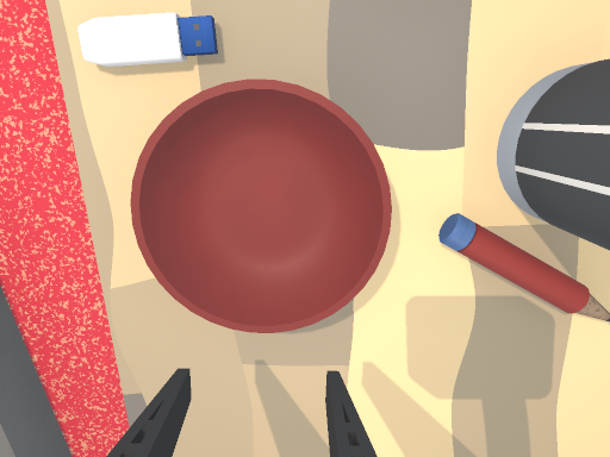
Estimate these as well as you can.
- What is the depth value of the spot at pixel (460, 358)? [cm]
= 18.6
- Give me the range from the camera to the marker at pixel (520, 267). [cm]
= 16.0
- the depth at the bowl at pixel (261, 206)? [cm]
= 16.3
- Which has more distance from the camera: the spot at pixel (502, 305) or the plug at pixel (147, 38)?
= spot at pixel (502, 305)
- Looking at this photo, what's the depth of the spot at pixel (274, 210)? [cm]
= 16.4
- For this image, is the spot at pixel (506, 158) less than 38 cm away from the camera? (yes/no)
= Yes.
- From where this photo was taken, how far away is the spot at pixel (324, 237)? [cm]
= 16.5
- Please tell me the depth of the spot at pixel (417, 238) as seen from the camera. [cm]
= 17.1
